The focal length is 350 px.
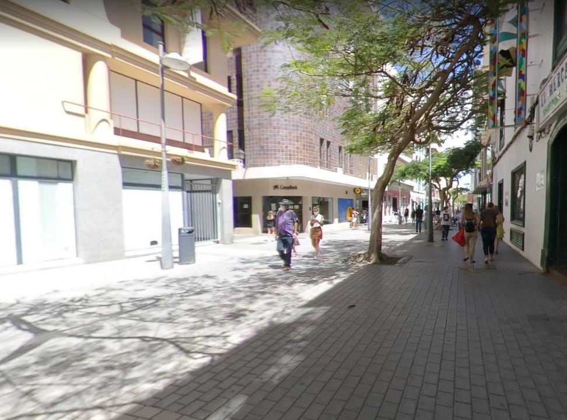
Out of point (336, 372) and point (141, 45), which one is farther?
point (141, 45)

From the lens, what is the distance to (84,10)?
411 inches

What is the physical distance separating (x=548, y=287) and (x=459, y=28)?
5.95m

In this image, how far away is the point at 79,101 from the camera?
10.8 m

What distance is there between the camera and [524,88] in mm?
8688

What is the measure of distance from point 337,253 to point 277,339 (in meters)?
8.61

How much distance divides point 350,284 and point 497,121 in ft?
18.3

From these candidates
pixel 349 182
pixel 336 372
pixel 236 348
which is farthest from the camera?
pixel 349 182

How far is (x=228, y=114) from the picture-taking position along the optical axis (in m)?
22.5

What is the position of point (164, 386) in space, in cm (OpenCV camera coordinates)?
(-114, 168, 330)

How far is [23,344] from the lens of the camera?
443 centimetres

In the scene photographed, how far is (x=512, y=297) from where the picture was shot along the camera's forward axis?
6.07m

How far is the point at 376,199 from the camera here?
10.2 m

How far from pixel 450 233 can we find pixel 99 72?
69.2ft

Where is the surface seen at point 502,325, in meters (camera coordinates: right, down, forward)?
(2.97, 1.57, 4.69)

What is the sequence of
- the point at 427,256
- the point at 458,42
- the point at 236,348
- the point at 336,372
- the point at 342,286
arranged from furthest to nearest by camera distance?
the point at 427,256 > the point at 458,42 > the point at 342,286 > the point at 236,348 > the point at 336,372

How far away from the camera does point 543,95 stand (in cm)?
741

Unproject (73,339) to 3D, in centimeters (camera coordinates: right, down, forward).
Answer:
(-279, 171, 459)

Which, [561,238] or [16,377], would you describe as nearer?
[16,377]

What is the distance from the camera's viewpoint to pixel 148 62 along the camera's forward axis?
1221cm

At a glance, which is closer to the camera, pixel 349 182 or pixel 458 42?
pixel 458 42

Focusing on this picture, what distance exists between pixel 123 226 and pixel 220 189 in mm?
5079

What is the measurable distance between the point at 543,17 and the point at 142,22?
1221 cm
